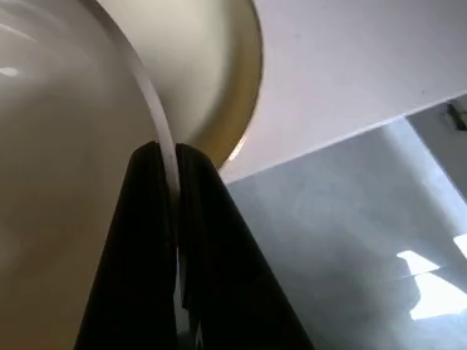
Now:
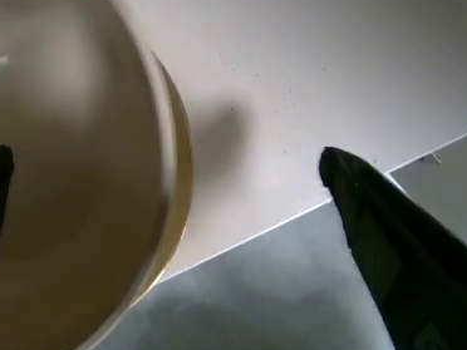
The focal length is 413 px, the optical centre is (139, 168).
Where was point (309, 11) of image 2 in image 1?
out of view
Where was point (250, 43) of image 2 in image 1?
out of view
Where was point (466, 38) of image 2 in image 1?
out of view
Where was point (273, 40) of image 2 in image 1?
out of view
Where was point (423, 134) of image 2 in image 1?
out of view
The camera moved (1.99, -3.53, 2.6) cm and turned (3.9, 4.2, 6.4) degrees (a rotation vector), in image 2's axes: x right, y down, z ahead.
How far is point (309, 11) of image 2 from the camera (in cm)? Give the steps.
Match in image 1: out of view, so can't triangulate
Estimated depth ≈ 15.9 cm
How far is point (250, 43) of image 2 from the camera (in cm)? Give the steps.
Match in image 1: out of view, so can't triangulate
Estimated depth ≈ 16.5 cm
